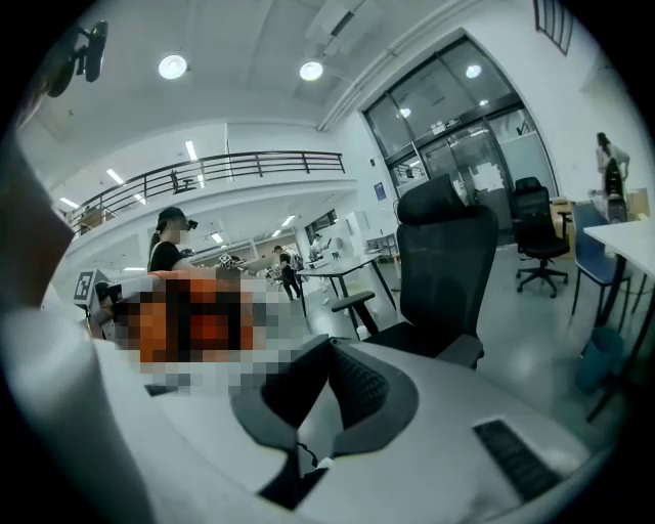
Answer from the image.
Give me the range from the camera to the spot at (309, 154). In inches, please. 149.6
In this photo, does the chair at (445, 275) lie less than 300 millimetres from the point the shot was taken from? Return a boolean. False
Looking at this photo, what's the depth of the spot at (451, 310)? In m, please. 0.498
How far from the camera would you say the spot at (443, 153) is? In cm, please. 242.0
